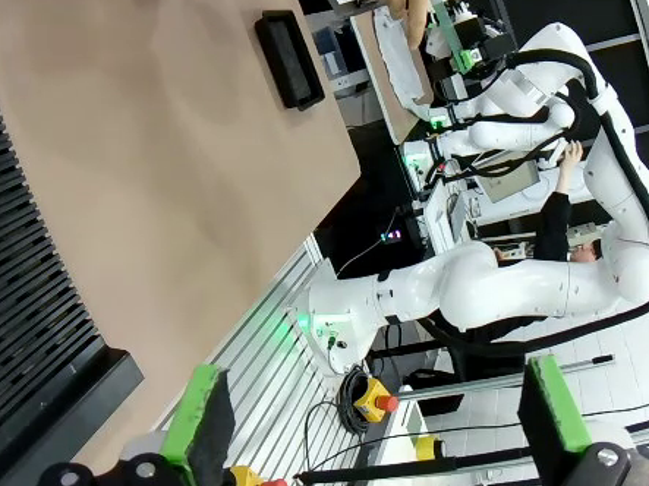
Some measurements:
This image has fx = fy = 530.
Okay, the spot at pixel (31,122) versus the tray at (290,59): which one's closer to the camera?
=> spot at pixel (31,122)
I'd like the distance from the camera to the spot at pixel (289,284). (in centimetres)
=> 107.5
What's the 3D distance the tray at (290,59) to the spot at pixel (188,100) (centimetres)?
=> 35.6
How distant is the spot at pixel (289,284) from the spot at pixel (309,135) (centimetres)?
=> 30.4
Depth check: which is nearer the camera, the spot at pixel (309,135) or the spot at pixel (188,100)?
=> spot at pixel (188,100)
